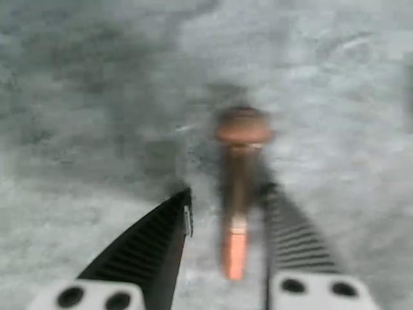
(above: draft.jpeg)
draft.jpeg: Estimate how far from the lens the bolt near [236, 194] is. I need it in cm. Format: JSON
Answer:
{"value_cm": 10.4}
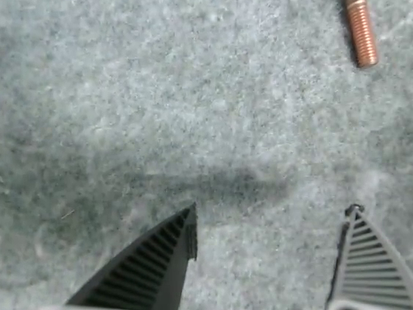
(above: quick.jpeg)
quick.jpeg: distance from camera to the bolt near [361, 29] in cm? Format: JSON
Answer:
{"value_cm": 15.6}
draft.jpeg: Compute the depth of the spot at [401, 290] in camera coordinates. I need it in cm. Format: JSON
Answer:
{"value_cm": 12.8}
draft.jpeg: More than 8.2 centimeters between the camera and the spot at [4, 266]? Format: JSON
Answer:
{"value": true}
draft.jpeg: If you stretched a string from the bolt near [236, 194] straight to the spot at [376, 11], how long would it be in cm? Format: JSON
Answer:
{"value_cm": 7.2}
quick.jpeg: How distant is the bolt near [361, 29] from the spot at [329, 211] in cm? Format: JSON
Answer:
{"value_cm": 8.6}
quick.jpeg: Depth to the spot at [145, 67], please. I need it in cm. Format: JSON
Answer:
{"value_cm": 16.2}
